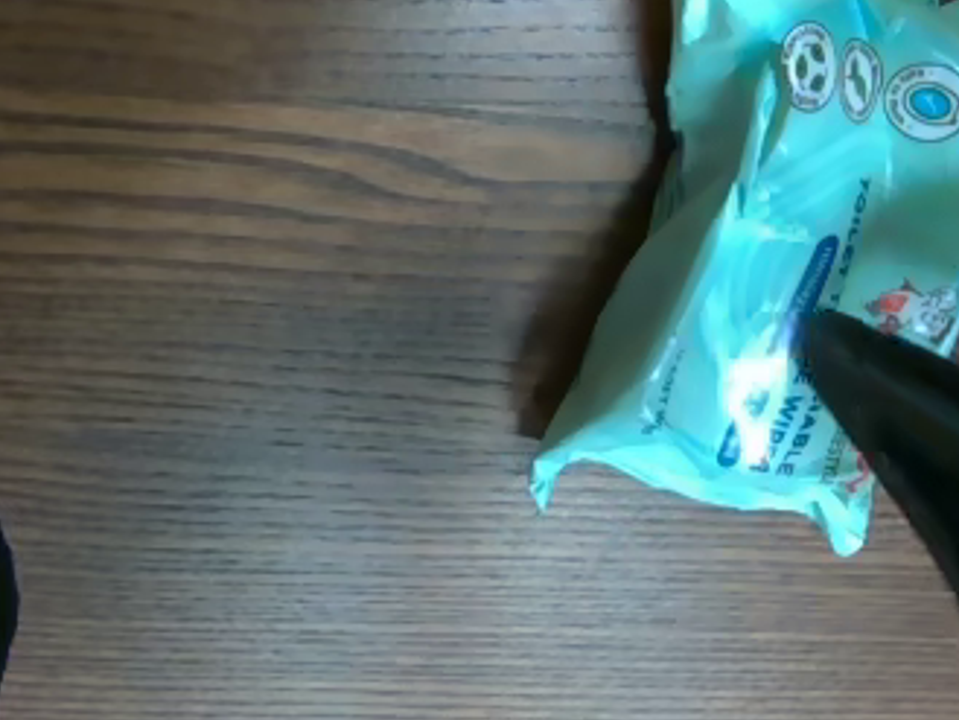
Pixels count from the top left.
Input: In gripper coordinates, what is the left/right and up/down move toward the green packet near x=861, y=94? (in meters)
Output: Right: 0.063m, up: 0.023m
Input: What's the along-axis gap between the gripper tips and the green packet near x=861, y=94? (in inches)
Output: 3.3in
